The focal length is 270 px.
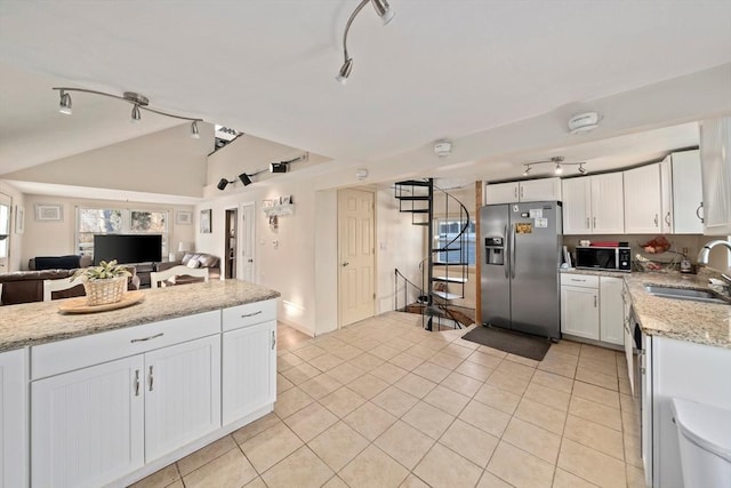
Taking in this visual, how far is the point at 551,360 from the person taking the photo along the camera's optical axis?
9.61 ft

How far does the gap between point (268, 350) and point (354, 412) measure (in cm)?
84

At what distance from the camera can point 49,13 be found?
103 centimetres

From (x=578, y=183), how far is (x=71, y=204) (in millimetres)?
9640

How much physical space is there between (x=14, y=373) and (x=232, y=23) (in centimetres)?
179

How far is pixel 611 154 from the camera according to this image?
2.72m

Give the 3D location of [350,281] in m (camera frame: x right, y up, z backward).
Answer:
(-0.24, -0.59, -4.14)

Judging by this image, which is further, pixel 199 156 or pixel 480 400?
pixel 199 156

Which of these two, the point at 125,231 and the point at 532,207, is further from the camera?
the point at 125,231

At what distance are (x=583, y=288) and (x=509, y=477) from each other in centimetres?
267

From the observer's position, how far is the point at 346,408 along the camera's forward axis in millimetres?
2168

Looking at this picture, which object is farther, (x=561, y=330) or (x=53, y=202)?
(x=53, y=202)

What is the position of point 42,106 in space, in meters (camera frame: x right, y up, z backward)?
(-2.54, 1.08, -2.10)

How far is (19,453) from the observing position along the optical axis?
1199mm

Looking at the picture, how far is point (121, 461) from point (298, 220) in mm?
3016

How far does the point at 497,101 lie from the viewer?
5.74 ft

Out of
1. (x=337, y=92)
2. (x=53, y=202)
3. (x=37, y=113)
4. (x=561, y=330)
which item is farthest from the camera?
(x=53, y=202)

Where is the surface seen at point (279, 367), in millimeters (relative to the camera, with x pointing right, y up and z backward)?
(-924, -1321, -2852)

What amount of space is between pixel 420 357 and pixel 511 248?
1938 mm

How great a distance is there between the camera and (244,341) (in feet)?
6.37

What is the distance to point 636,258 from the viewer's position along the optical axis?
11.1 feet

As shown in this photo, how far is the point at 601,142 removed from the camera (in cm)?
238

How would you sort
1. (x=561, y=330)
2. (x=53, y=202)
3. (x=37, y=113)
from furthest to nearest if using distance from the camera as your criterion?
(x=53, y=202) > (x=561, y=330) > (x=37, y=113)
